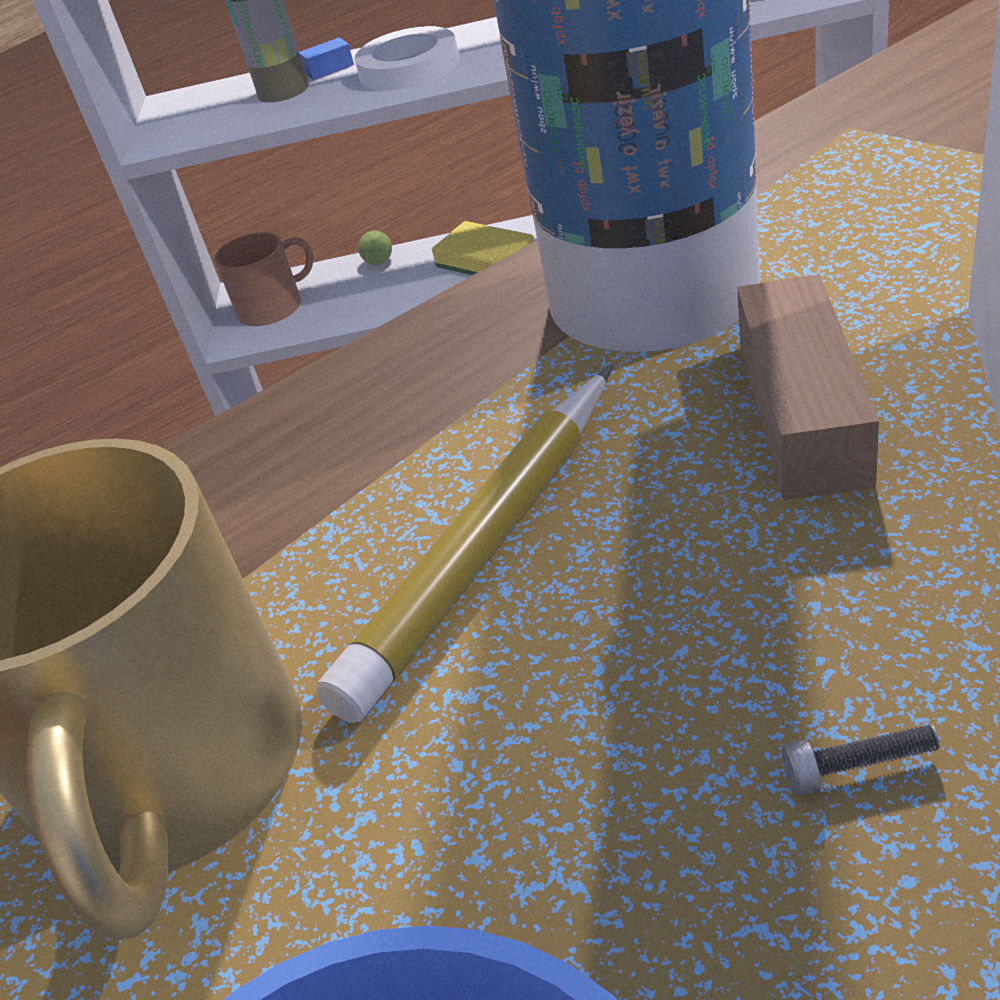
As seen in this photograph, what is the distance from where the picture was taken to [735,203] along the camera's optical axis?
1.189 ft

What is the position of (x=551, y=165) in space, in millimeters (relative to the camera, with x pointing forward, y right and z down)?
(354, 16, -104)

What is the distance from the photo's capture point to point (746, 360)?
14.35 inches

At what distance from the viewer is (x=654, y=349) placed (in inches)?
15.17

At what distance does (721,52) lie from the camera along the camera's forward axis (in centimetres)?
32.9

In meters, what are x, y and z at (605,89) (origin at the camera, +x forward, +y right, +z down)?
(0.327, 0.030, -0.118)

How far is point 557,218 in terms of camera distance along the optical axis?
36.7 cm

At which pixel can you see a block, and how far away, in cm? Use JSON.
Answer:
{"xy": [807, 389], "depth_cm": 31.8}

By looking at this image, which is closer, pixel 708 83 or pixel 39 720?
pixel 39 720

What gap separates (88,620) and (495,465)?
0.13 metres

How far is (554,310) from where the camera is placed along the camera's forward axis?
40.4 cm

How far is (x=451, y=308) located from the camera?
43.1 cm

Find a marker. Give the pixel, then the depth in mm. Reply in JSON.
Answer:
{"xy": [455, 558], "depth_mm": 309}

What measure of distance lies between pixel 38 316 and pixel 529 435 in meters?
2.08

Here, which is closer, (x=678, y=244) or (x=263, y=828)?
(x=263, y=828)

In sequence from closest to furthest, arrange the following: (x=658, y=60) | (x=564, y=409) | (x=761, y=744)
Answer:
(x=761, y=744) → (x=658, y=60) → (x=564, y=409)

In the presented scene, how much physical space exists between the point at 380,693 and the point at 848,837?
11.6 cm

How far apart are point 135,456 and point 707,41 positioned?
7.71 inches

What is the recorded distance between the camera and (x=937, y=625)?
0.28 meters
